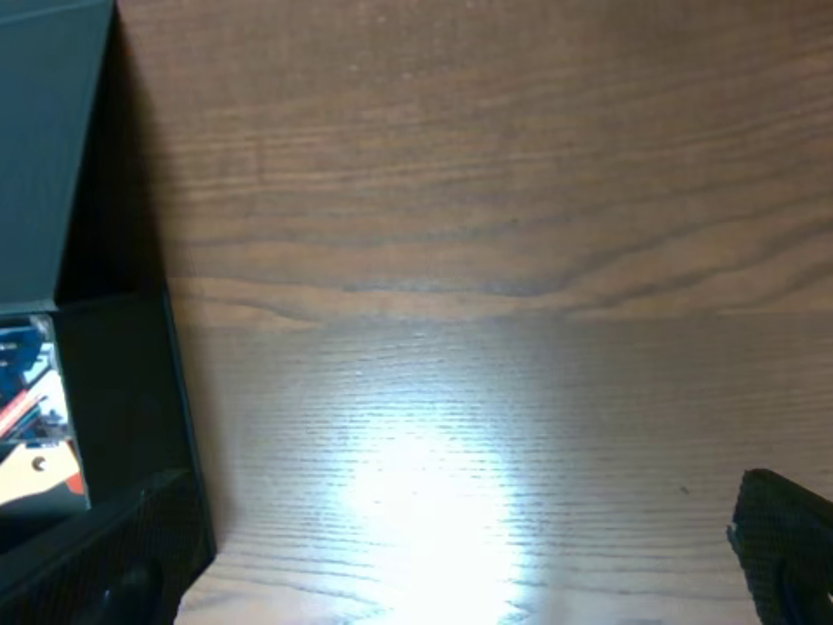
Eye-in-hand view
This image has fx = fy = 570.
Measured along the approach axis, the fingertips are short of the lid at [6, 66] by 27.0 centimetres.
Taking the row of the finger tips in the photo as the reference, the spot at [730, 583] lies below it.
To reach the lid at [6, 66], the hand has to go left.
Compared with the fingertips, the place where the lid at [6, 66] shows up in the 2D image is higher.
